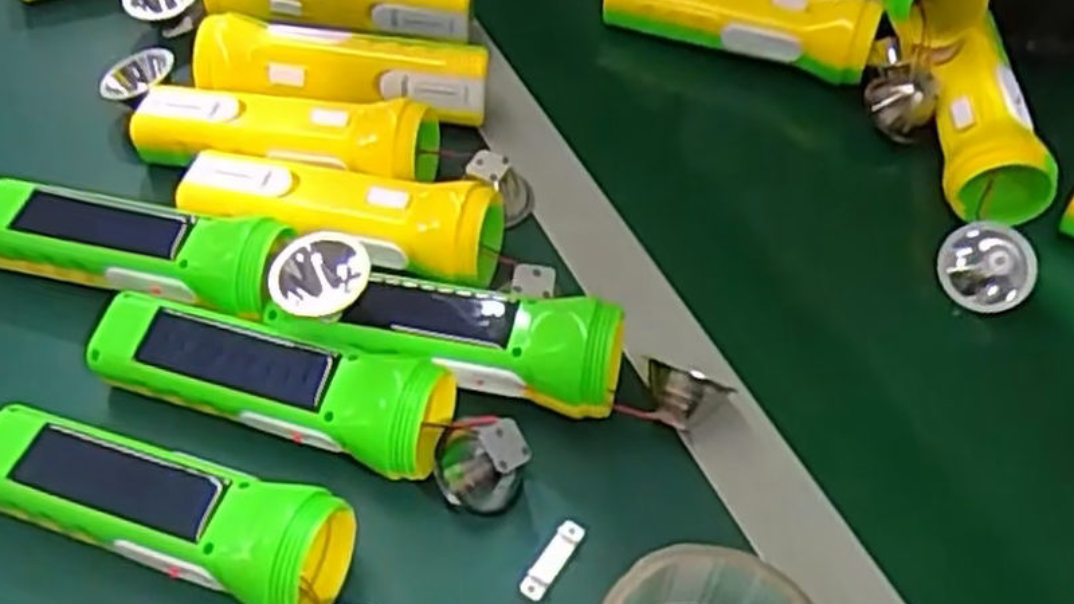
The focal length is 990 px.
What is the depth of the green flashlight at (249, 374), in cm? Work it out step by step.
Edges: (100, 317), (443, 433)
True size ≈ 16.3 cm
Size in the image = √((443 − 100)² + (433 − 317)²) = 362 px
Distance from the camera = focal length × true size / size in the image = 990 × 16.3 / 362 = 44.6 cm
